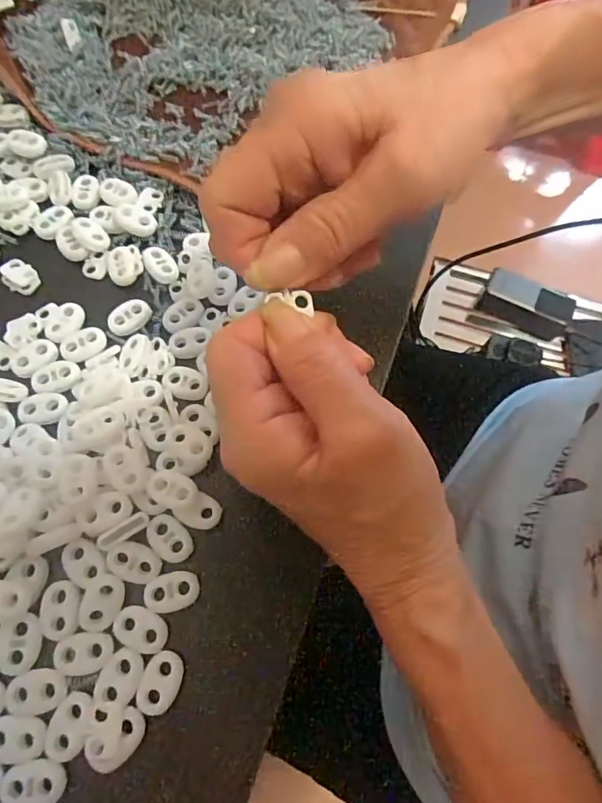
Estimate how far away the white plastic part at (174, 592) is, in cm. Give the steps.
Opposite edges: (143, 592), (199, 592)
Actual size ≈ 2.3 cm
Size in the image = 199 - 143 = 56 px
Focal length ≈ 490 px
Depth = focal length × actual size / size in the image = 490 × 2.3 / 56 = 20.1 cm
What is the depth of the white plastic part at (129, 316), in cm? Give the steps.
Opposite edges: (109, 331), (148, 304)
Actual size ≈ 2.4 cm
Size in the image = √((148 - 109)² + (331 - 304)²) = 47 px
Depth = focal length × actual size / size in the image = 490 × 2.4 / 47 = 25.0 cm
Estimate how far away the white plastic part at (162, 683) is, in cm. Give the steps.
Opposite edges: (172, 651), (148, 716)
Actual size ≈ 2.7 cm
Size in the image = √((172 - 148)² + (716 - 651)²) = 69 px
Depth = focal length × actual size / size in the image = 490 × 2.7 / 69 = 19.2 cm
